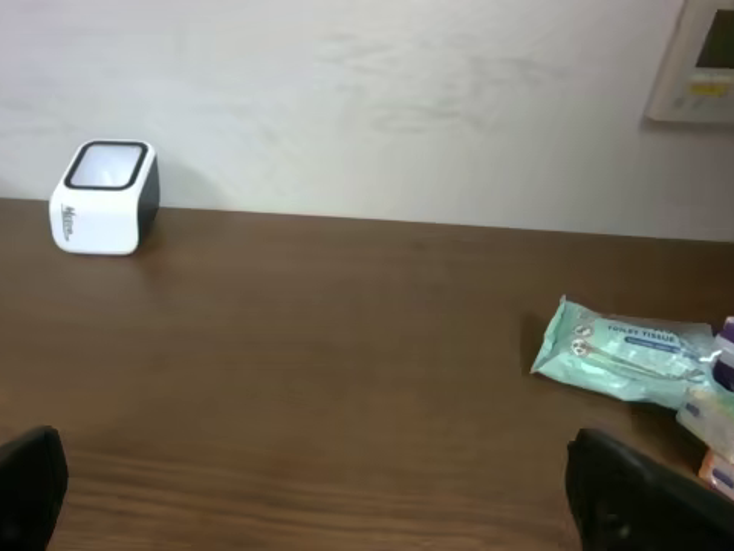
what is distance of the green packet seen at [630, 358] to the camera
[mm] 344 mm
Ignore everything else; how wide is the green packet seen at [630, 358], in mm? 58 mm
